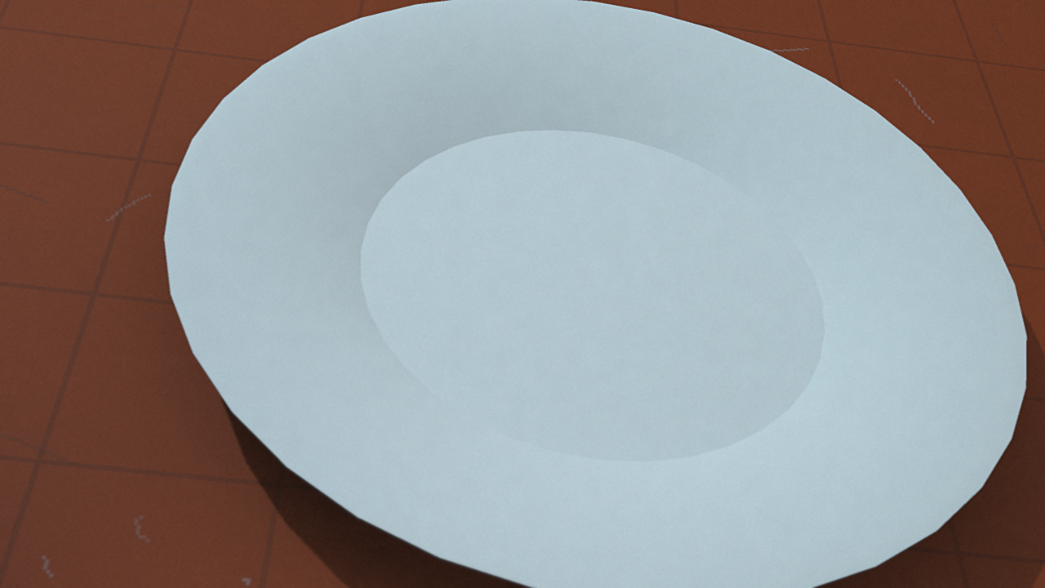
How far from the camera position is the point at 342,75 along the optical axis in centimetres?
29.4

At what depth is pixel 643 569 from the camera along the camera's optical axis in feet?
0.70

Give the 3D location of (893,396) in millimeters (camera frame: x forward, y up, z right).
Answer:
(254, -19, 67)

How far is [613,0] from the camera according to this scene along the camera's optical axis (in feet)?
1.16

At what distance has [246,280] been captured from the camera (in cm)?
24.8

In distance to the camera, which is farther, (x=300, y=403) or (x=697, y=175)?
(x=697, y=175)

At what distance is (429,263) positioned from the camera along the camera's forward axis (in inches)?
10.64

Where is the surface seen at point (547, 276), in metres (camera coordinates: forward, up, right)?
(0.273, 0.003, 0.005)

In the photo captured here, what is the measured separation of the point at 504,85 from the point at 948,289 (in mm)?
103

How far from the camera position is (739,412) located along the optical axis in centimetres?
25.5

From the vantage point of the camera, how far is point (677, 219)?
11.44 inches

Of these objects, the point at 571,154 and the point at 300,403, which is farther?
the point at 571,154

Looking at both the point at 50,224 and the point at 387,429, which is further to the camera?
the point at 50,224

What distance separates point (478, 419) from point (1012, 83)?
0.614 feet

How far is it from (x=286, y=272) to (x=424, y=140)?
54mm

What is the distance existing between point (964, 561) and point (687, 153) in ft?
0.35

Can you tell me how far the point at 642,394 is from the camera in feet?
0.83
